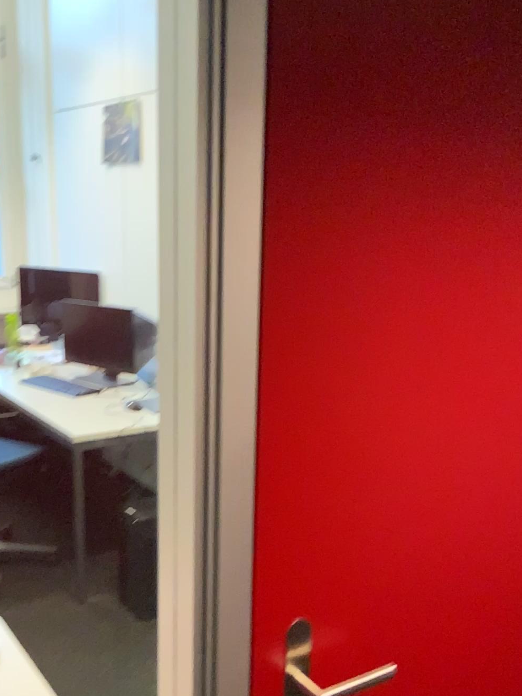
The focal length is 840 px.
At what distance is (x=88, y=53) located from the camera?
4688mm

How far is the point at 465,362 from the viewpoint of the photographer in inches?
45.2

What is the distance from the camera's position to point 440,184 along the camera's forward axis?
1.07 m

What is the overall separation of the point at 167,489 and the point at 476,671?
67cm

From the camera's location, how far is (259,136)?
2.97 ft

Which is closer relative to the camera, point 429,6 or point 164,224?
point 164,224

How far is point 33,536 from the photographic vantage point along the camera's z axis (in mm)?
3918

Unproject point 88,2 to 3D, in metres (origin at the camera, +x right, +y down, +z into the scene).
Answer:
(-0.95, -1.91, 4.72)

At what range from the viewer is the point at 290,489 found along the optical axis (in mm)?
1008

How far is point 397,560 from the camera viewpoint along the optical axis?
1.14 meters

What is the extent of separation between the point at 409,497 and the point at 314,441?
8.0 inches

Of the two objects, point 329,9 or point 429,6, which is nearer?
point 329,9

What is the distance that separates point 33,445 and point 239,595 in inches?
106

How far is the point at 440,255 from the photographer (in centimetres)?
108

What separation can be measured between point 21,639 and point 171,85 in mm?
2746

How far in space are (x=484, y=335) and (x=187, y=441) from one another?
466 millimetres

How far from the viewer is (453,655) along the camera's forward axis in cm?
126

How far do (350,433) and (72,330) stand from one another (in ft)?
11.4

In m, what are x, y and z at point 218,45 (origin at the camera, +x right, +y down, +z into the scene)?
(-0.04, -0.30, 0.87)

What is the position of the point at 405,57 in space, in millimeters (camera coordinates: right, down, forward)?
(166, -335, 1002)
